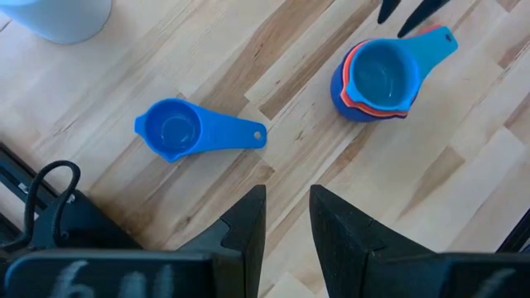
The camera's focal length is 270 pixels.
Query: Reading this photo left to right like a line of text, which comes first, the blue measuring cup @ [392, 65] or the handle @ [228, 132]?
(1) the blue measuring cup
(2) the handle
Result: 2
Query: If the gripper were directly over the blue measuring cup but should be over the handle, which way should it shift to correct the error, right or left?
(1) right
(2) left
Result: 2
